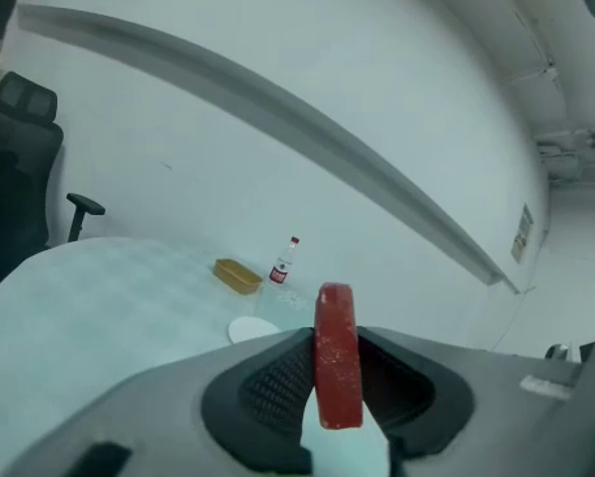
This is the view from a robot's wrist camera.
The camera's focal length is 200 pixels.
The front-to-back separation from pixel (380,151) back to pixel (466,200) is 17.0 cm.
Measured in 3D, the distance from pixel (207,258) to pixel (220,173) is 38.5 cm.
Pixel (484,117) appears at a camera distance of 92.0 cm.
From the viewpoint of this photo, pixel (220,173) is 86.5 cm away.
The depth of pixel (378,292) is 115.2 cm.
In camera coordinates, pixel (207,258) has a depth of 78.5 cm.
From the lens, pixel (419,106) is about 81.4 cm away.
